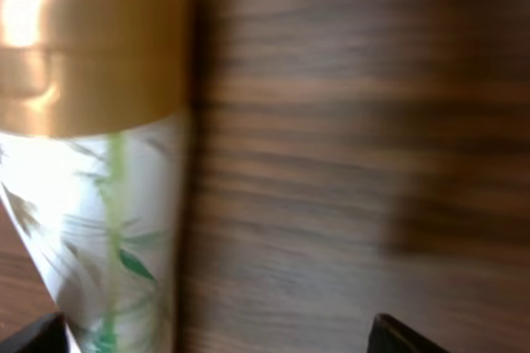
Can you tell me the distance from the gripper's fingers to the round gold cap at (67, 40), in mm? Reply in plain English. The round gold cap at (67, 40) sits 72 mm from the gripper's fingertips.
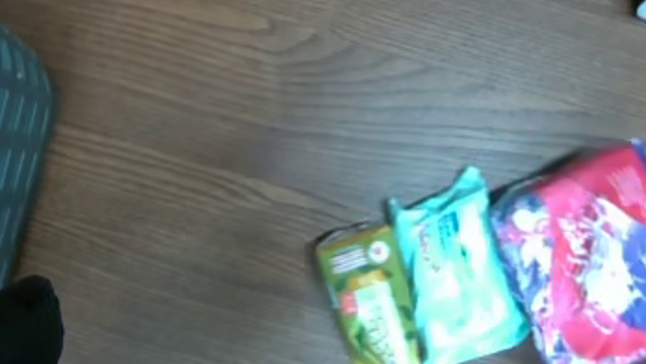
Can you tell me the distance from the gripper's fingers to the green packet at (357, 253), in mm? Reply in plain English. The green packet at (357, 253) sits 329 mm from the gripper's fingertips.
